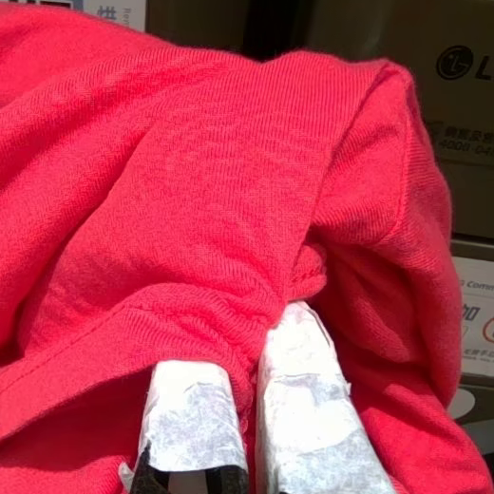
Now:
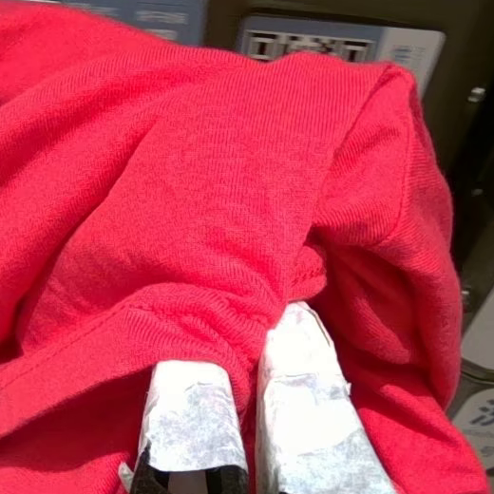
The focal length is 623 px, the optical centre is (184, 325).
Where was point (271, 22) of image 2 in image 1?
out of view
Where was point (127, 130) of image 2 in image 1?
moved
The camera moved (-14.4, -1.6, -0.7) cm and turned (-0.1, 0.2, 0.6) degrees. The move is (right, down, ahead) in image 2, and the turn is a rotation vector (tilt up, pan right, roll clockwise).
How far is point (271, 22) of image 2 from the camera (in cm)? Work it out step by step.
Match in image 1: out of view, so can't triangulate
Estimated depth: about 28.3 cm
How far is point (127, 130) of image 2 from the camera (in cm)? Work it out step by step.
Match in image 1: it moved, so can't triangulate
Estimated depth: about 14.1 cm
